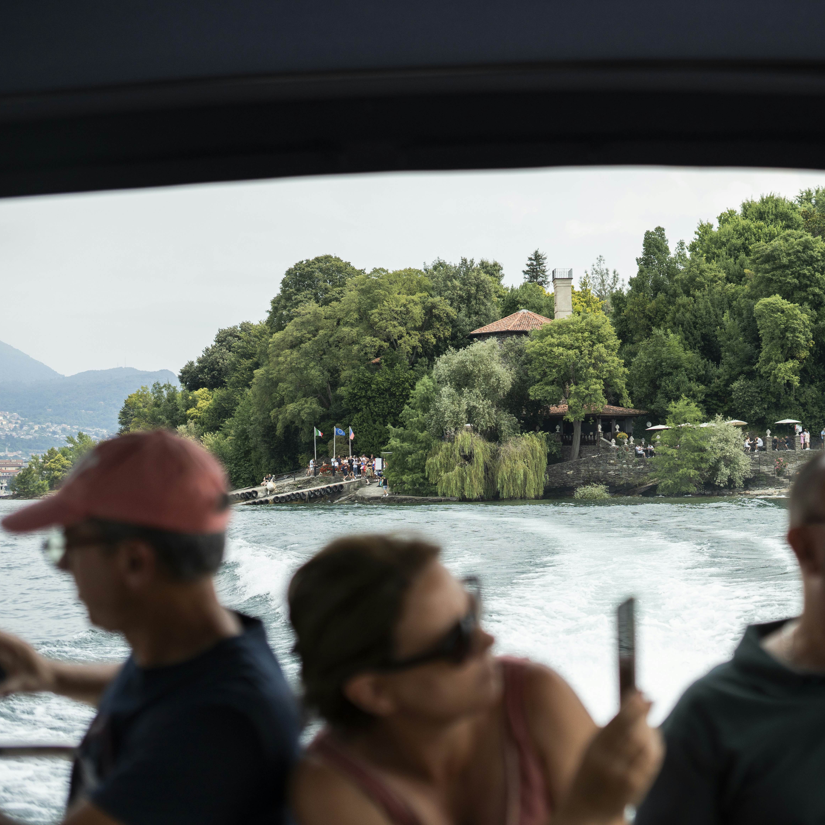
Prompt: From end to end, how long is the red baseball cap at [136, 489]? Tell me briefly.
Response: Taking its longest dimension, the red baseball cap at [136, 489] measures about 0.25 meters.

